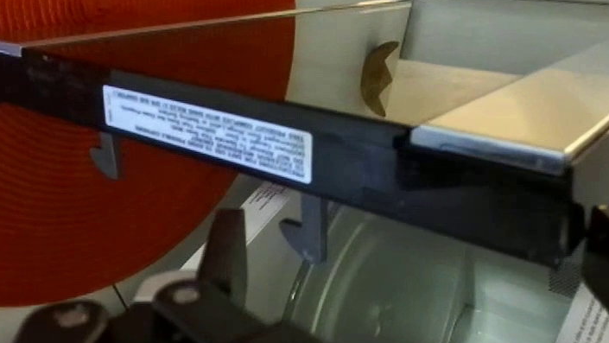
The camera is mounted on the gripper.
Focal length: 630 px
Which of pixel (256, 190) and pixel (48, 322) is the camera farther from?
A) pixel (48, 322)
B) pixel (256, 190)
B)
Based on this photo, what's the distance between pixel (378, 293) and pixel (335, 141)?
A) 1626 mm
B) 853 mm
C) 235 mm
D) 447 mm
D)
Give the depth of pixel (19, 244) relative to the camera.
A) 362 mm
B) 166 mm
A)
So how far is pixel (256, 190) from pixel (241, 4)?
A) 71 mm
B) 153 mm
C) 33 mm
B)
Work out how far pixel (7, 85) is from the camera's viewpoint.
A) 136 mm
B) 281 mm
B)
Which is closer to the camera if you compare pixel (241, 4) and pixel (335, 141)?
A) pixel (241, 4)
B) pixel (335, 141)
B)
